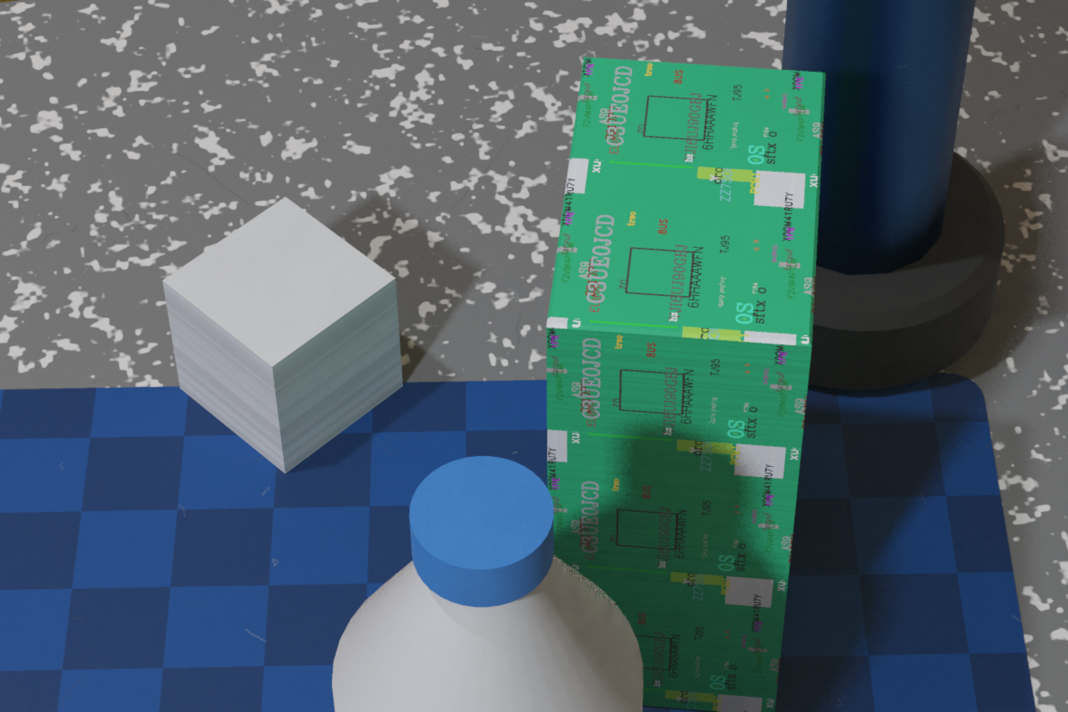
How far is the spot at pixel column 493, row 327 from me, looking through this camera? Measure in cm. Digits only.
=> 85.8
Between the spot at pixel column 544, row 473 and the box seen at column 686, row 362, which is further from where the shot was taken?
=> spot at pixel column 544, row 473
how far away is the cube seen at column 284, row 333 from the camera in this shot
Measure in cm. Digits only.
=> 79.1
Range to the spot at pixel column 629, row 639? Measure in cm. Digits only.
=> 60.8
What is the Euclidean distance between the box seen at column 686, row 362 and the cube seen at column 284, row 333? Measure in cm. Digits only.
=> 17.7
